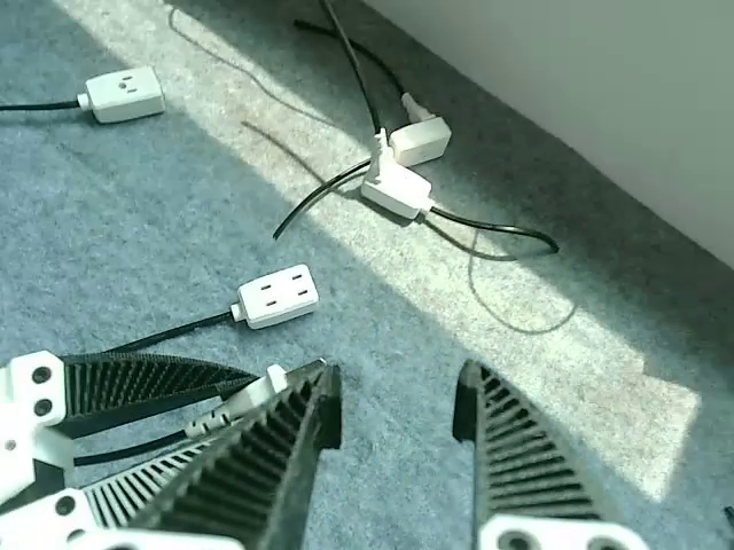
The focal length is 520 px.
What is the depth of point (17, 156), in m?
0.361
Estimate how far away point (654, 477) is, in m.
0.368
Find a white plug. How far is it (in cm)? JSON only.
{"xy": [129, 94], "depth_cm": 38.3}
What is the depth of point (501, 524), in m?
0.075
